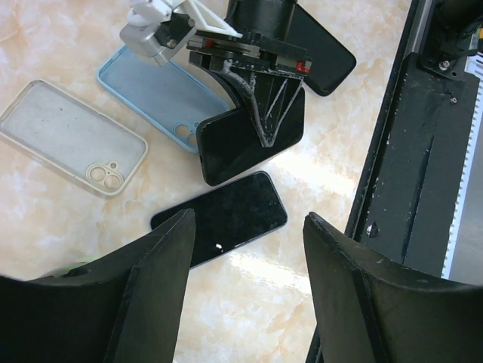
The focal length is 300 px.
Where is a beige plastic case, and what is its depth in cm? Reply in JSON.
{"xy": [46, 121], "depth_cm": 32.8}
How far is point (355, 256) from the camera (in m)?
0.088
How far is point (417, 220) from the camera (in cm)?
37.7
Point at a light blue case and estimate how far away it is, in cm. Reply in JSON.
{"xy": [164, 94], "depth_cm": 35.2}
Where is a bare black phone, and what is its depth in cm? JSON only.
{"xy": [242, 211], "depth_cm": 33.8}
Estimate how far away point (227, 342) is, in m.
0.319
